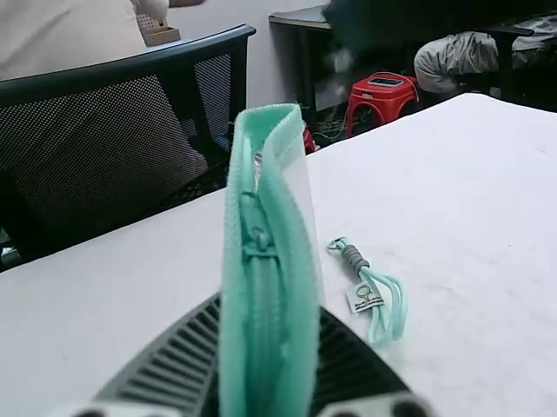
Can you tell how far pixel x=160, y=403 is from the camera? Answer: about 8 centimeters
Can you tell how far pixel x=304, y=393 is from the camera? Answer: about 9 centimeters
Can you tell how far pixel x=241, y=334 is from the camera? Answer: about 9 centimeters
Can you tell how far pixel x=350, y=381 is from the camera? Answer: about 9 centimeters
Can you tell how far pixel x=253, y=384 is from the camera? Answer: about 9 centimeters
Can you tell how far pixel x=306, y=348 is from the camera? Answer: about 9 centimeters
